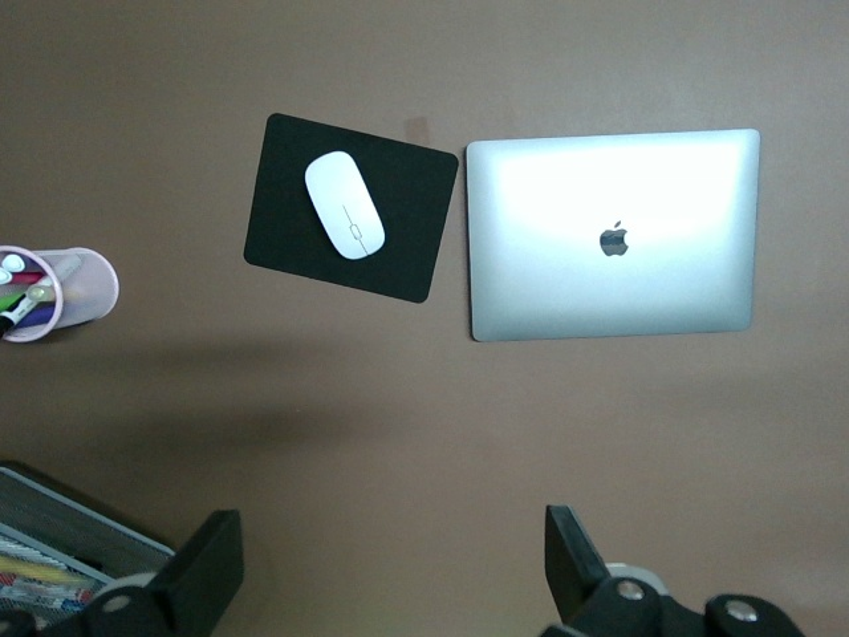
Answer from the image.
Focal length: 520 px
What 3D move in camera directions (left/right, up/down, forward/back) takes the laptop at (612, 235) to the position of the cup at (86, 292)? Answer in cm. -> 54.1 left, 6.1 down, 2.4 back
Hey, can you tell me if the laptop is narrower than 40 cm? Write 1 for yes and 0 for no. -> 1
